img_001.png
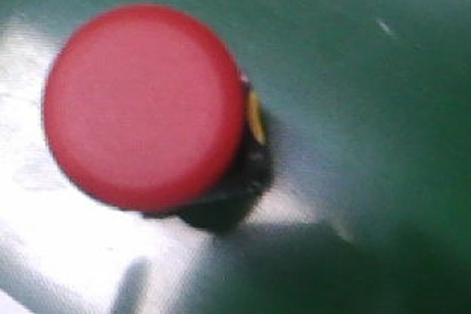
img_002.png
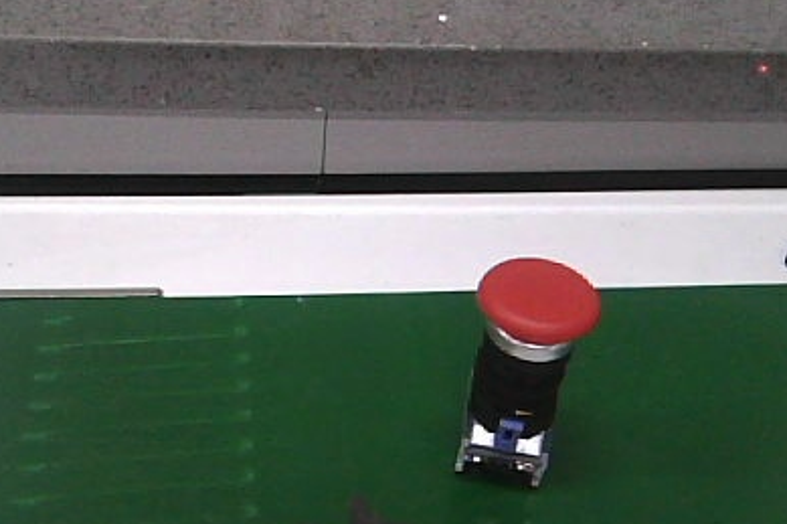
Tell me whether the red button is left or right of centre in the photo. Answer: right
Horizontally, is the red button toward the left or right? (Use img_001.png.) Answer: left
